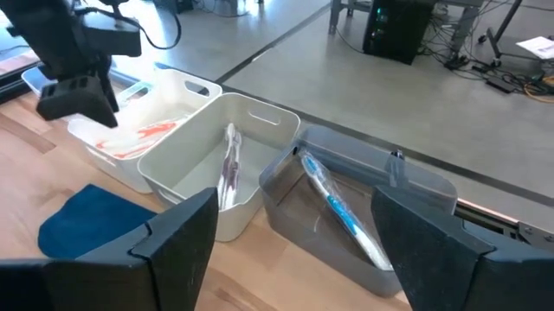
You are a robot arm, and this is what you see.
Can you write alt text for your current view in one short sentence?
A robot gripper reaches over a row of bins with packaged items on a wooden table in a workspace.
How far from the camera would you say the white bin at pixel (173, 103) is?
52.5 cm, roughly.
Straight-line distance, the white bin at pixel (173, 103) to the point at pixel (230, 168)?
20.5 cm
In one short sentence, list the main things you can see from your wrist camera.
I can see three bins holding wrapped items, a dark blue cloth, a wooden tabletop, a black robot arm, and some cables and equipment on the floor.
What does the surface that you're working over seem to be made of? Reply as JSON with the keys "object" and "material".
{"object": "tabletop", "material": "wood"}
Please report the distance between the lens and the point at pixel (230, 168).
The camera is 41.1 cm from the point at pixel (230, 168).
